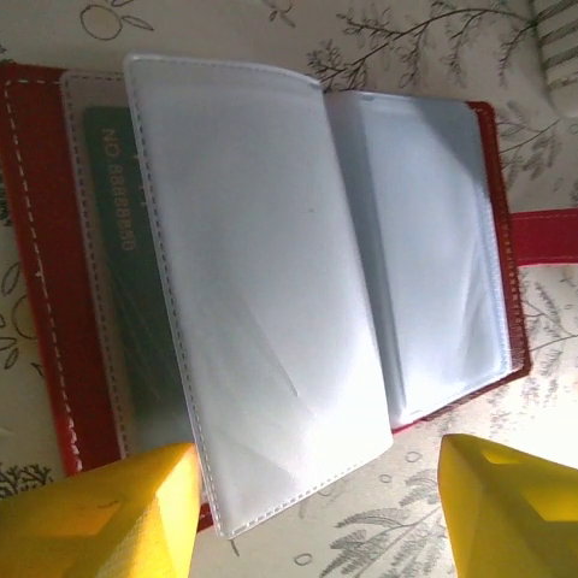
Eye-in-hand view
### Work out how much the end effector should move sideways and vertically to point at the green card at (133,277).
Left 41 millimeters; up 30 millimeters

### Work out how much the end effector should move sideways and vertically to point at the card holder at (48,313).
Left 54 millimeters; up 27 millimeters

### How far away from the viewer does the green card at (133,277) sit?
Around 102 millimeters

